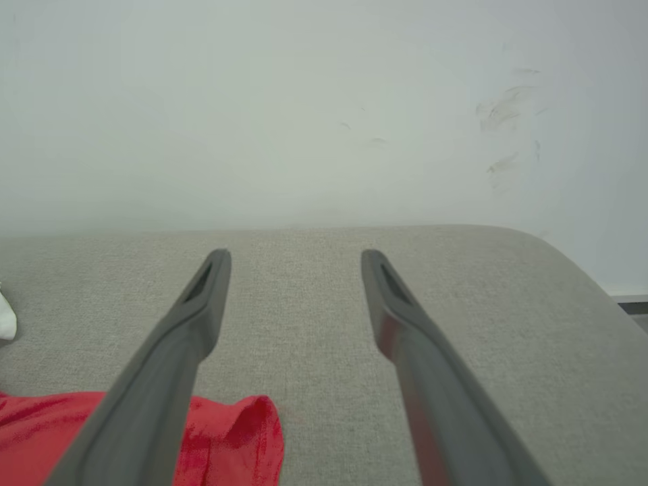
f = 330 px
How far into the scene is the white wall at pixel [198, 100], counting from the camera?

19.3 in.

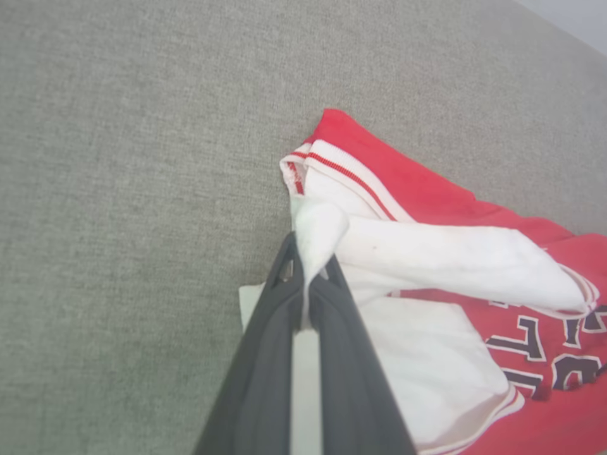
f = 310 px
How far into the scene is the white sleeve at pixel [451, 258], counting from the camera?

5.8 in.

